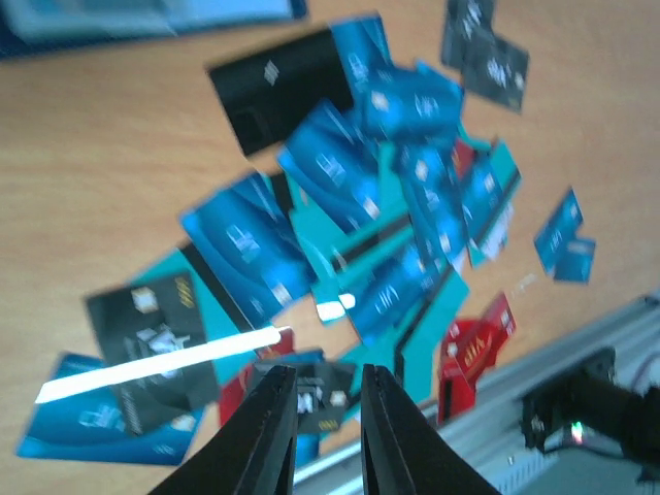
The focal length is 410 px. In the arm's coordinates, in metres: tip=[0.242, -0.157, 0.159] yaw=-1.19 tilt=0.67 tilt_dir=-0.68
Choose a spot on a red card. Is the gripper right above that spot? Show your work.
Red card: at (232, 394)
Where the gripper would land: (173, 272)
Error right in the picture ≈ 0.032 m
Error up in the picture ≈ -0.082 m
Picture right, in the arm's axes = (cos(yaw), sin(yaw)) = (cos(-1.19), sin(-1.19)) = (0.372, -0.928)
Picture up, in the arm's axes = (-sin(yaw), cos(yaw)) = (0.928, 0.372)
Move = error right × picture right + error up × picture up = 0.032 × (0.372, -0.928) + (-0.082) × (0.928, 0.372) = (-0.064, -0.060) m
New position = tip + move = (0.242, -0.157) + (-0.064, -0.060) = (0.178, -0.217) m
Length of the move = √((-0.064)² + (-0.060)²) = 0.088 m
Lined up (within 0.02 m)? 0.088 ≥ 0.02, so no
